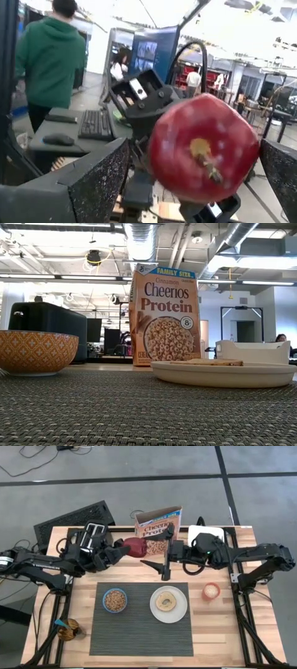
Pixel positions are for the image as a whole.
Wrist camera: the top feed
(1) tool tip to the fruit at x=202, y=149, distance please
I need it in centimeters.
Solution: approx 0.9 cm
